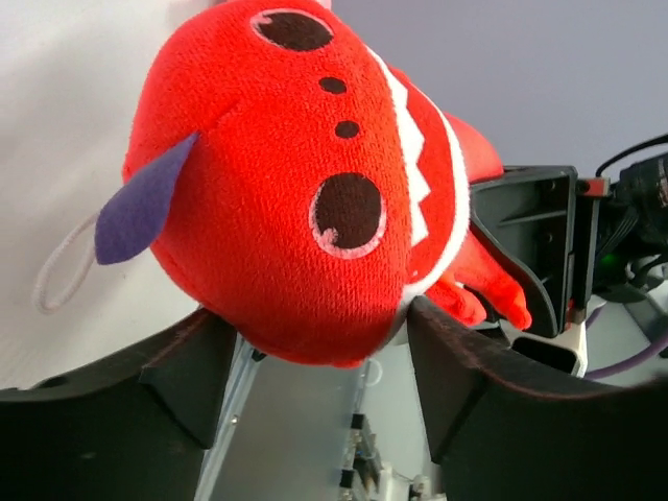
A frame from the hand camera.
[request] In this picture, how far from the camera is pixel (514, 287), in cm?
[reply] Estimated at 22.2 cm.
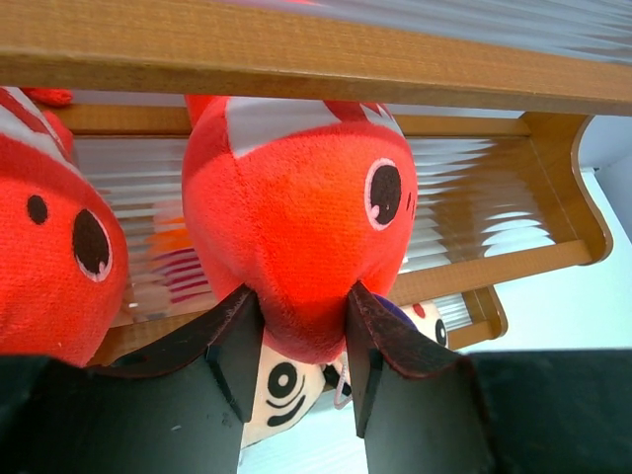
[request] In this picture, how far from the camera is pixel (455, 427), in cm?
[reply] Estimated at 3.9 cm.
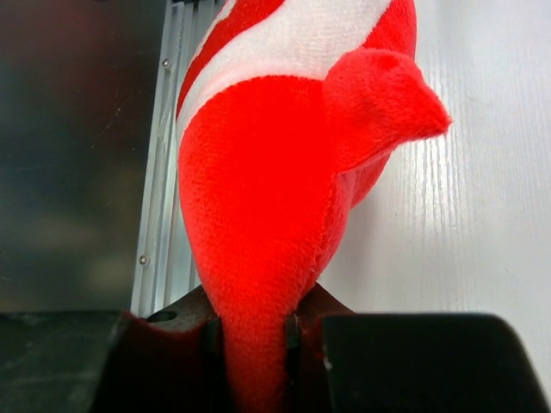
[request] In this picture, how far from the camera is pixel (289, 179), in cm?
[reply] Estimated at 8.9 cm.
